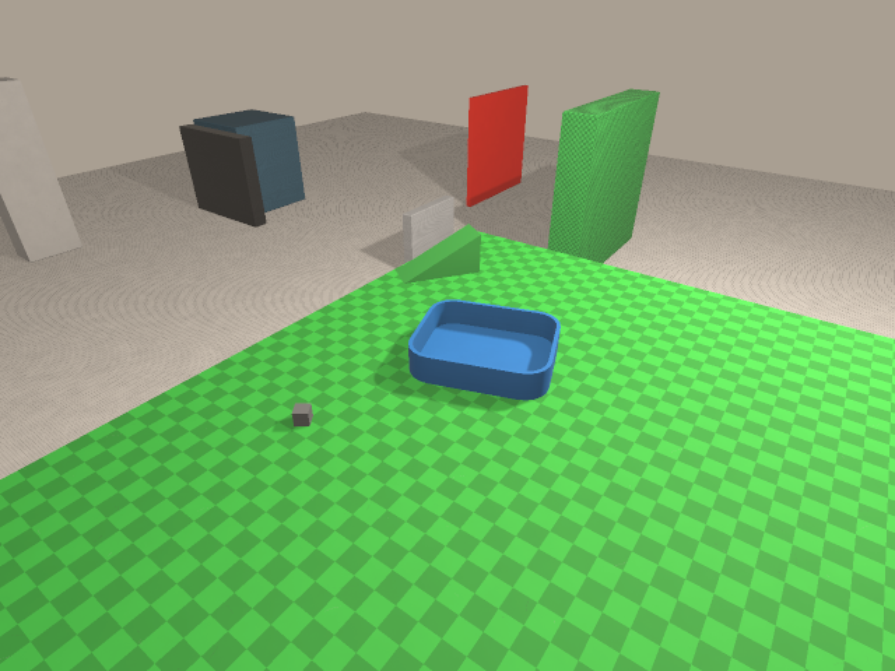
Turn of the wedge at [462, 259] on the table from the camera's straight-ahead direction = 70 degrees
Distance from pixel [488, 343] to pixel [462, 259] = 0.28 metres
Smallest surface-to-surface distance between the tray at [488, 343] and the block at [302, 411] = 0.16 metres
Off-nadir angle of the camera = 58 degrees
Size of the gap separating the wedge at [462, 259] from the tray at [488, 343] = 0.18 metres
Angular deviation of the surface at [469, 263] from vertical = 0 degrees
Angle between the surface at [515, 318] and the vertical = 1 degree
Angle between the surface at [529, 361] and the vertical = 90 degrees
